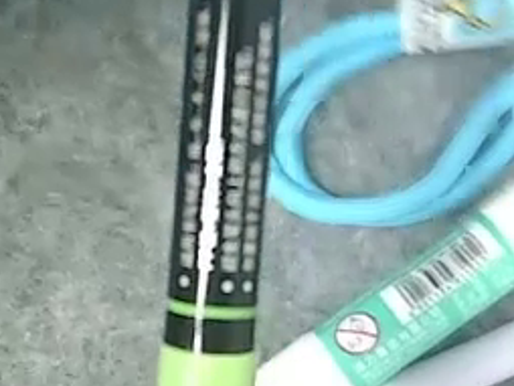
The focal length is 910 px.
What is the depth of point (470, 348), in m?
0.223
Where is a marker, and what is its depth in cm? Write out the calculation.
Position in the image: (227, 116)
Edge pixels: (172, 248), (257, 256)
Span in pixels = √((257 − 172)² + (256 − 248)²) = 85 px
True span ≈ 1.1 cm
Distance from the camera = focal length × true span ÷ span in pixels = 910 × 1.1 ÷ 85 = 11.8 cm
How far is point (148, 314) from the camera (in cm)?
22.0
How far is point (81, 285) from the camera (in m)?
0.217
